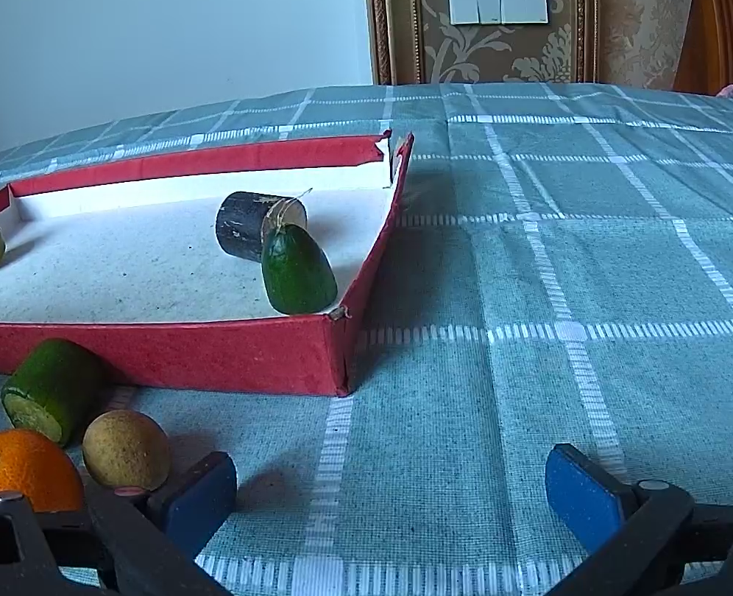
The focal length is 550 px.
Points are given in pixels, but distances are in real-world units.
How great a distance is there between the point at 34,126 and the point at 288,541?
944 mm

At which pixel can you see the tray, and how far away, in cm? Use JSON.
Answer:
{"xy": [103, 345], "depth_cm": 18.8}

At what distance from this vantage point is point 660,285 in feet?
0.758

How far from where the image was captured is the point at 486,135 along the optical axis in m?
0.429

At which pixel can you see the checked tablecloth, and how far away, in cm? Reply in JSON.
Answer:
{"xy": [618, 314], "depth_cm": 21.5}

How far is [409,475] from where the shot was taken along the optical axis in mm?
158

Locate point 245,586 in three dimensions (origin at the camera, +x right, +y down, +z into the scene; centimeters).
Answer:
(-3.3, 7.6, 13.0)

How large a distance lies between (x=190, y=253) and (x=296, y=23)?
672 millimetres

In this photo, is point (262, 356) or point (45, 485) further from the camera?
point (262, 356)

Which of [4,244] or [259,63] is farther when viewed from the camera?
[259,63]

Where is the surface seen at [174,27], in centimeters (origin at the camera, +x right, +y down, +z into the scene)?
(-31.4, -44.0, 78.0)

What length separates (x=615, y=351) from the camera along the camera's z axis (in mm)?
195

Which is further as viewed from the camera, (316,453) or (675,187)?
(675,187)

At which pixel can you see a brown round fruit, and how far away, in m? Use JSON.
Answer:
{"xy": [126, 449], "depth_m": 0.150}

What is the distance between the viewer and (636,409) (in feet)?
0.559

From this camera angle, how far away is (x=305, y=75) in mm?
865

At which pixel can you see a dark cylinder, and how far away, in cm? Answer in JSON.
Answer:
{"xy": [249, 225], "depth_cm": 25.4}

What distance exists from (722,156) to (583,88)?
23.1 centimetres

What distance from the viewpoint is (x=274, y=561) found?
5.35 inches

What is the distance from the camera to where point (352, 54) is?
2.821 feet

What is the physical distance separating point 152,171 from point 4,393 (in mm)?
221
